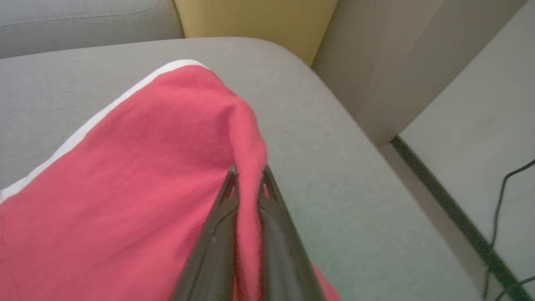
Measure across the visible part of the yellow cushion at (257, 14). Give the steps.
True size ≈ 31.2 cm
Opposite edges: (179, 14), (331, 14)
Apparent size = 331 − 179 = 152 px
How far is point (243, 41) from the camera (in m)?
0.339
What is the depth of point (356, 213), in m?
0.191
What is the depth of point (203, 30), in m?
0.449
